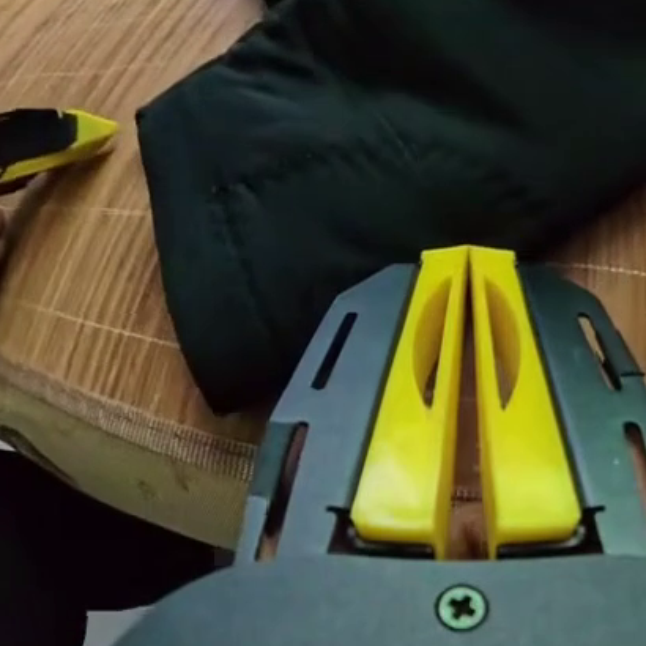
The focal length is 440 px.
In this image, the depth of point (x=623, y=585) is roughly 41 millimetres.
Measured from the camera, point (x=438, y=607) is 48 millimetres away.
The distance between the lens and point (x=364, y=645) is 46 millimetres.
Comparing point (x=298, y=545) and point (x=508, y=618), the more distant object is point (x=298, y=545).
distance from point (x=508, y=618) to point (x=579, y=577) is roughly 10 millimetres
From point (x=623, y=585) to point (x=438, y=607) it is 23 millimetres.
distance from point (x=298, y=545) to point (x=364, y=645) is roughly 21 millimetres
